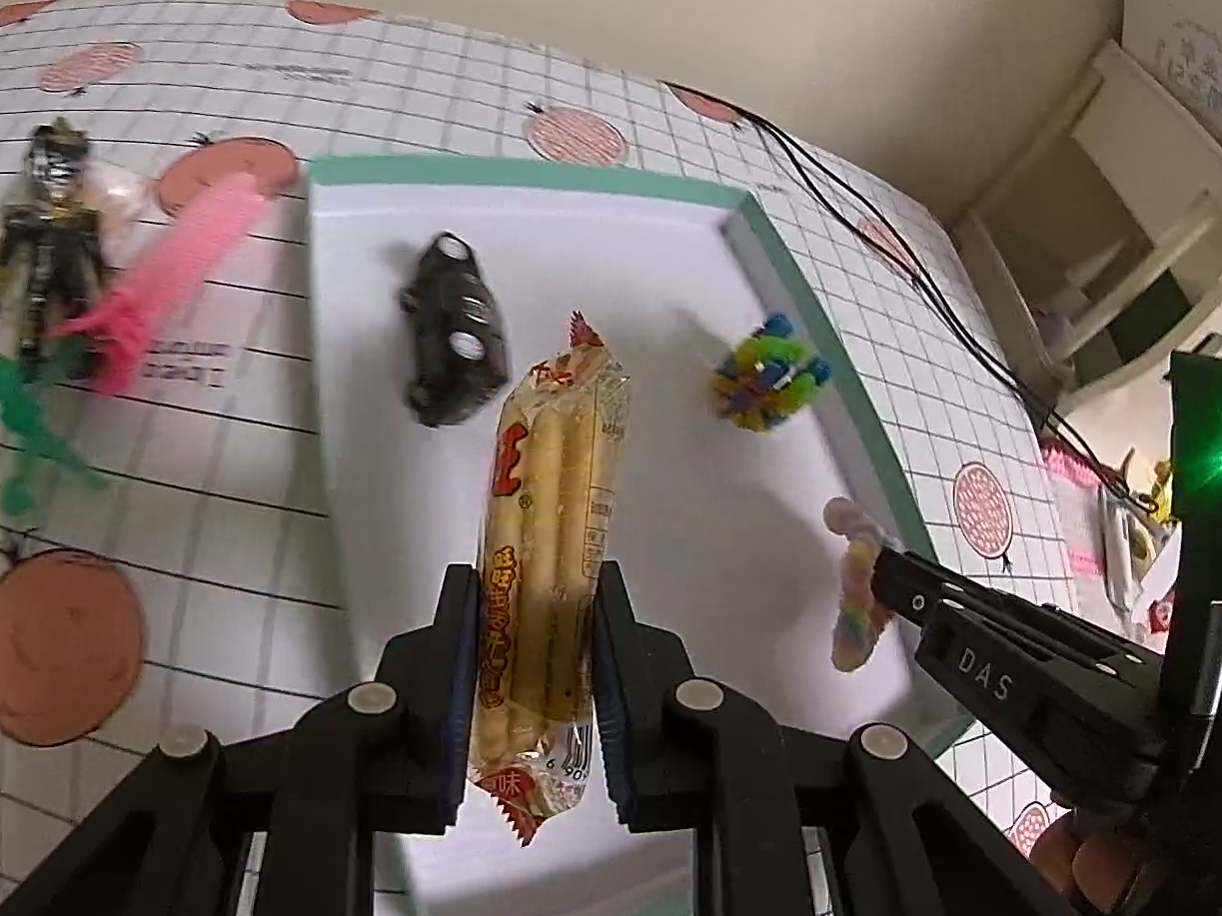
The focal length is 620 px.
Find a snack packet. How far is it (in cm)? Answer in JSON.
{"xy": [564, 421], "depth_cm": 10.7}
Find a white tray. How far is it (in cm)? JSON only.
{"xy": [724, 551], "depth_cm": 22.3}
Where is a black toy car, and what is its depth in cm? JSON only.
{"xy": [458, 336], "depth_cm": 19.3}
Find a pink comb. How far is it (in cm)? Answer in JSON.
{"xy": [214, 223], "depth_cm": 20.4}
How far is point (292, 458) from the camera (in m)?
0.196
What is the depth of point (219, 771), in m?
0.063
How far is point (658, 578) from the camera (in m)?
0.210
